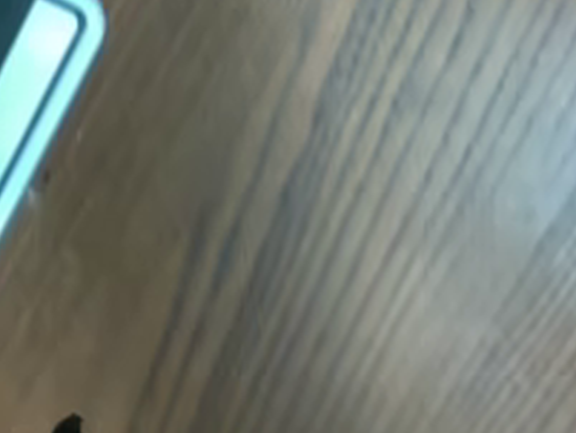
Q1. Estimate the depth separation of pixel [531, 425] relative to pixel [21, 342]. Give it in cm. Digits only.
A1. 5.8

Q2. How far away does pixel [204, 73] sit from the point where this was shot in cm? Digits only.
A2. 29.6

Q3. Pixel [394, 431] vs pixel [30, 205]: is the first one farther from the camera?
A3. Yes.

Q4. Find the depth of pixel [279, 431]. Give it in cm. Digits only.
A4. 35.0

